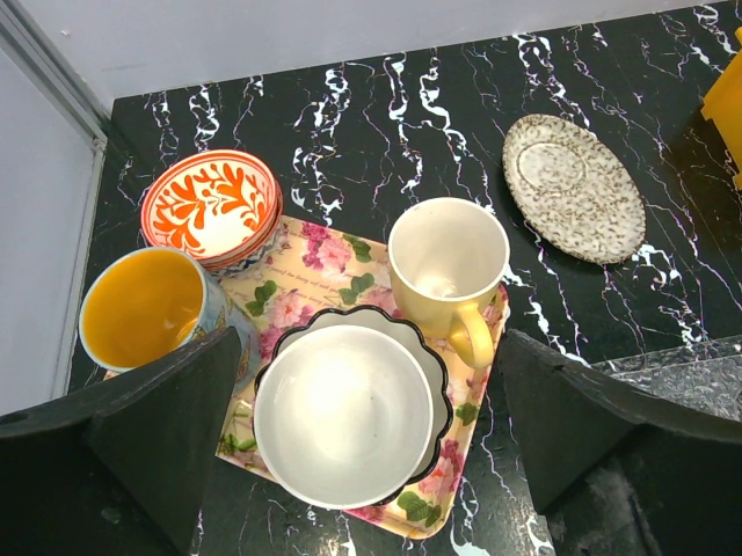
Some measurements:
Jaw opening for the white bowl seen at (343, 402) in cm?
=> 11.3
Depth to the orange patterned bowl seen at (212, 207), please. [cm]
=> 42.2
how far between the yellow bin seen at (722, 103) and the white bowl seen at (343, 402)
[cm]
=> 46.4
